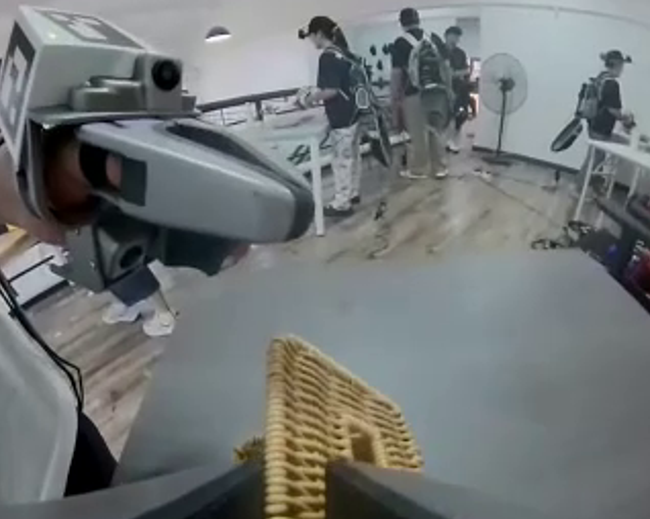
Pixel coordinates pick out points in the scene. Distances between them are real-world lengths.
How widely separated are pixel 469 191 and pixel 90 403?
3.725 metres

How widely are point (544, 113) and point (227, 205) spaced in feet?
17.449

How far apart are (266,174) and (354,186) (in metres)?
2.818

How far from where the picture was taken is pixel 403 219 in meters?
2.678

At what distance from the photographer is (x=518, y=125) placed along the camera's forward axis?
4.182m

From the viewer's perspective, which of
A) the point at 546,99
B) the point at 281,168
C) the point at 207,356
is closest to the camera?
the point at 281,168

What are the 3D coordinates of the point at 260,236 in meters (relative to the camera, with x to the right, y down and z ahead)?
(-0.024, -0.009, 0.117)

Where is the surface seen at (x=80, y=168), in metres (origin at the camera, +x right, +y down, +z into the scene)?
(-0.115, -0.048, 0.122)

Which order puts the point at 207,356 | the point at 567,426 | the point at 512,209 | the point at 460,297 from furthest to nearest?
1. the point at 512,209
2. the point at 460,297
3. the point at 207,356
4. the point at 567,426

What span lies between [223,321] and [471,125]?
208.85 inches

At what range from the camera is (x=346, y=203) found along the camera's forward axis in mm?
2864

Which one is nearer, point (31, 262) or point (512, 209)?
point (31, 262)

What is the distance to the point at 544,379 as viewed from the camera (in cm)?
33.1

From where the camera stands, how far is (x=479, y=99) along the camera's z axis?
4.338 m

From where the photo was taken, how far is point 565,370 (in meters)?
0.336

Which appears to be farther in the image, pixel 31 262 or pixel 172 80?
pixel 31 262

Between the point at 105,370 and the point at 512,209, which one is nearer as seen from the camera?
the point at 105,370

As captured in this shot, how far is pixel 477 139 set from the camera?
4650mm

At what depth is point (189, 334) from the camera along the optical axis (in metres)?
0.441

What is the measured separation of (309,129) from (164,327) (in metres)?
1.685

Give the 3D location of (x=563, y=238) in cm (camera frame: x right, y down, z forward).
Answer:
(198.3, -24.1, 229.1)

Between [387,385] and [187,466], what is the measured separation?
0.249 meters

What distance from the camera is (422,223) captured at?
2602 mm
